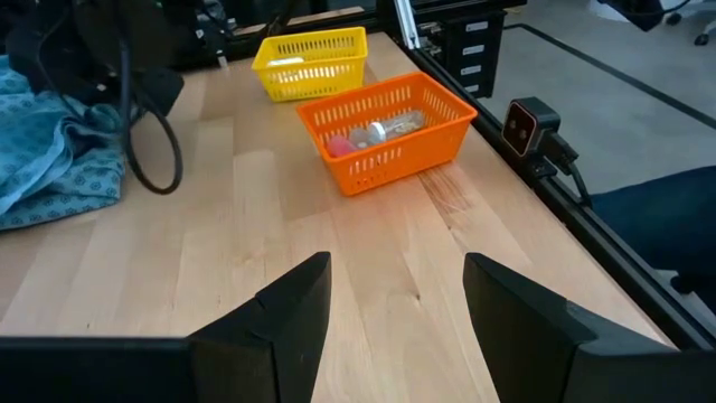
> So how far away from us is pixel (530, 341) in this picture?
2.8 inches
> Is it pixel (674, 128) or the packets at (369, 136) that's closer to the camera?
the packets at (369, 136)
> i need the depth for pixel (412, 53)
23.5 inches
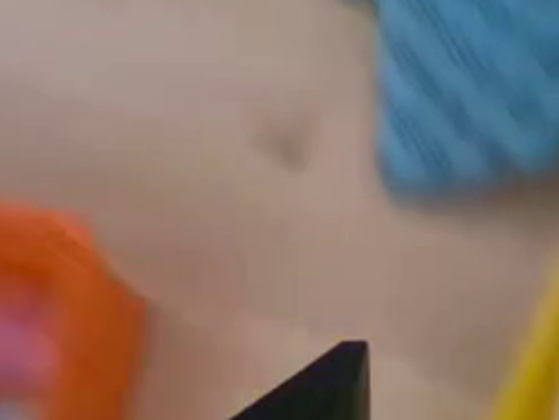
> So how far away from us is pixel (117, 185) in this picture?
9.8 inches
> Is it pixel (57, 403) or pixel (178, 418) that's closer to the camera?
pixel (57, 403)
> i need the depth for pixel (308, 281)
8.9 inches
